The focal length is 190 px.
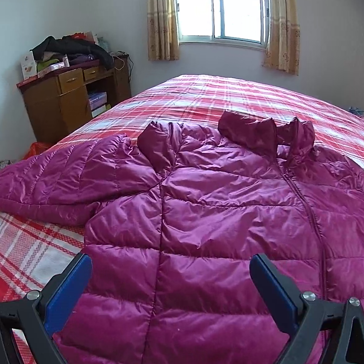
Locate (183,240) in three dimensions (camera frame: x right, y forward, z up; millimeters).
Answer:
(2, 153, -48)

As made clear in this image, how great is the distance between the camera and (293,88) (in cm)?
161.2

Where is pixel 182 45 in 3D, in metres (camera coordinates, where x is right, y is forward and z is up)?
(0.029, 1.694, 1.496)

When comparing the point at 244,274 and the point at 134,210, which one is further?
the point at 134,210

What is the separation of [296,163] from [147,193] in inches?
9.12

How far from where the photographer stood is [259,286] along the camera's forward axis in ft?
0.287

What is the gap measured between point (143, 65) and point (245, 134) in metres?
2.130

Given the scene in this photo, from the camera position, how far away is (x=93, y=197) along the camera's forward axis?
18.5 centimetres

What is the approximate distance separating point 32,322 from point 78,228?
14.7 centimetres

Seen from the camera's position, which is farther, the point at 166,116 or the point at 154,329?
the point at 166,116

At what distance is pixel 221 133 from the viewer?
0.326 m

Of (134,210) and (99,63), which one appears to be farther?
(99,63)

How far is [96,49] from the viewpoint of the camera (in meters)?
1.369

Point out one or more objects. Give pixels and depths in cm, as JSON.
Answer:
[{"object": "magenta quilted puffer jacket", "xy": [215, 209], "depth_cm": 18.6}, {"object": "wooden cabinet", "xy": [69, 98], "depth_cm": 122.2}]

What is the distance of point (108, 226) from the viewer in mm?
154

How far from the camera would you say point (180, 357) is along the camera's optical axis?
0.271 ft

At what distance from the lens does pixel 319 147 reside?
0.992ft

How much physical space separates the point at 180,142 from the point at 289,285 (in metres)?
0.230
